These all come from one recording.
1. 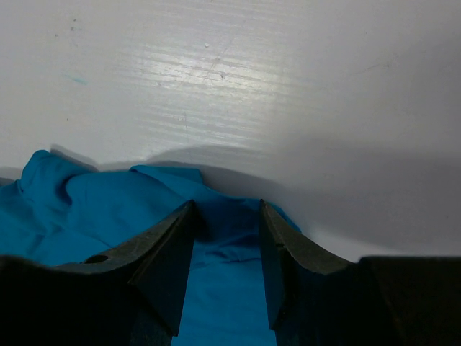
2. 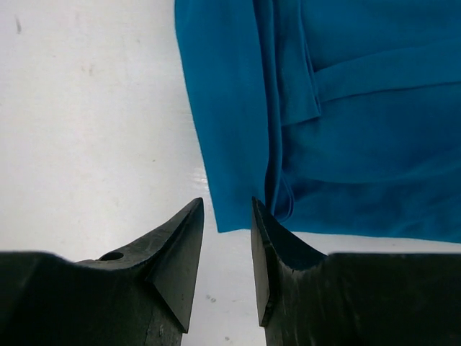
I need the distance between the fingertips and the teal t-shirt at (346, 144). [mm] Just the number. 82
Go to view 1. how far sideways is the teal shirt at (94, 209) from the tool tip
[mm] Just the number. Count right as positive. -92
